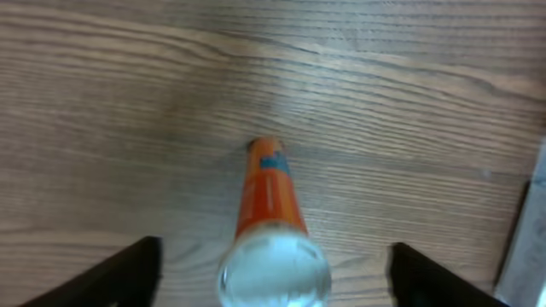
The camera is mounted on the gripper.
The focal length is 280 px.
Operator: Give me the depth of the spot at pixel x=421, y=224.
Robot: Around 9.1 inches
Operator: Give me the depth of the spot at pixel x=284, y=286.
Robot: Around 3.2 inches
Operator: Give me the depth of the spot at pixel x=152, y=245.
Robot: Around 3.5 inches
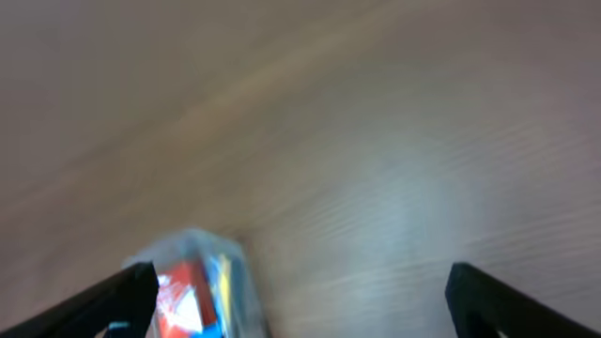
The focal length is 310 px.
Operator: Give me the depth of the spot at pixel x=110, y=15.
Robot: Around 15.6 inches
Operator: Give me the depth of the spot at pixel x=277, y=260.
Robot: Around 16.9 inches
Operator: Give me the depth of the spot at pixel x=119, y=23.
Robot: Around 16.1 inches
